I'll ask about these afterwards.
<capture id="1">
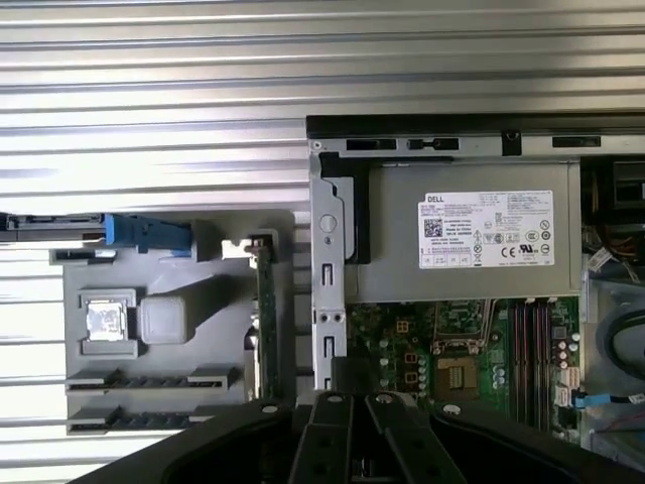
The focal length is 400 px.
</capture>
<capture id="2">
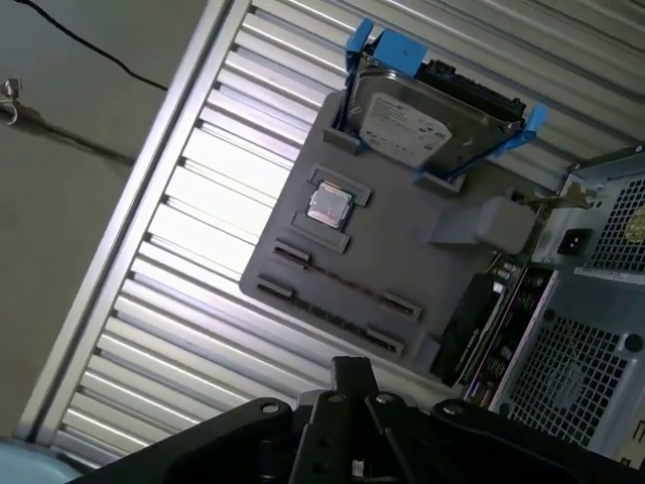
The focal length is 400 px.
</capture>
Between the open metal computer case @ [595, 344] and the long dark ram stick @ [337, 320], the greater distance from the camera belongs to the long dark ram stick.
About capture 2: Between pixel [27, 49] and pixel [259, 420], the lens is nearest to pixel [259, 420].
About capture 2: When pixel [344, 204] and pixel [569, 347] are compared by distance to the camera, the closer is pixel [569, 347].
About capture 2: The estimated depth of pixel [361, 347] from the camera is 373 mm.
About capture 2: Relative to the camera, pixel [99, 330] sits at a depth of 372 mm.
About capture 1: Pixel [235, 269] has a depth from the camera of 370 mm.
